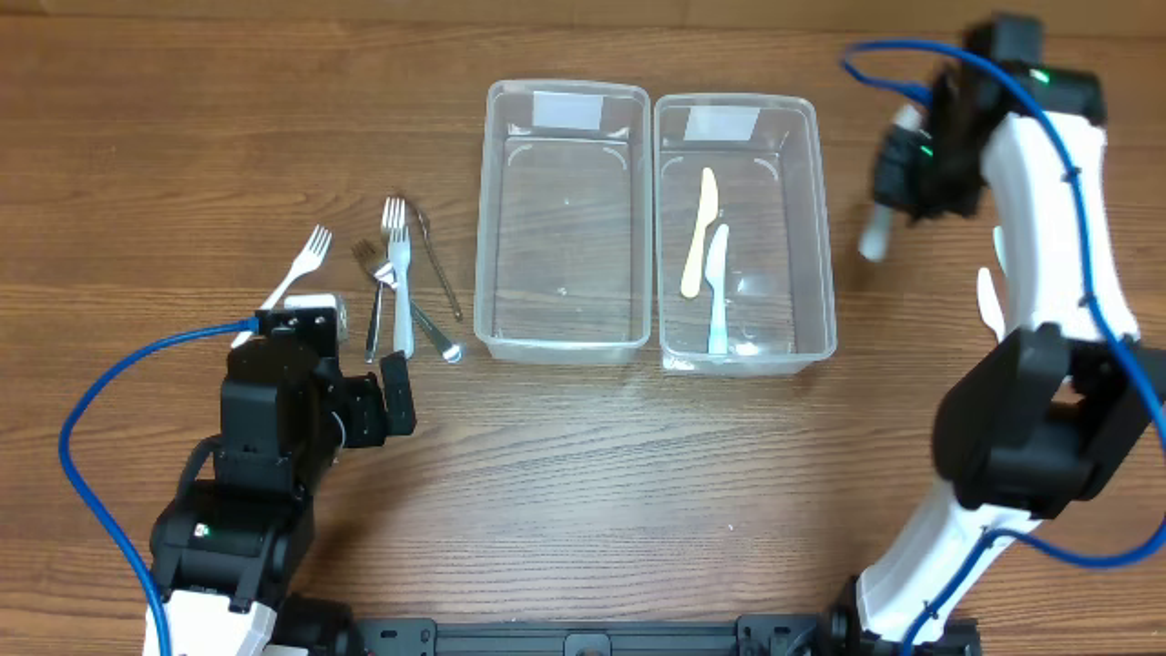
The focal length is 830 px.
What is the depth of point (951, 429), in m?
0.552
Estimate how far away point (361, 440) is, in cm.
67.8
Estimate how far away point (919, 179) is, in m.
0.744
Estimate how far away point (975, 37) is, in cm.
68.6
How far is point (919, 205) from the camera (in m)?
0.766
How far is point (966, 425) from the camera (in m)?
0.531
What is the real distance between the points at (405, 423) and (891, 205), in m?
0.487
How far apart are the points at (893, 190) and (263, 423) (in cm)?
57.2
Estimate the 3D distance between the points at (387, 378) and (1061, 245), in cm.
49.7
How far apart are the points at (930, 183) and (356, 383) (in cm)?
52.0
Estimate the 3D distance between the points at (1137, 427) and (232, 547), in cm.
54.2
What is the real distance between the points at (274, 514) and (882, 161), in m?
0.593
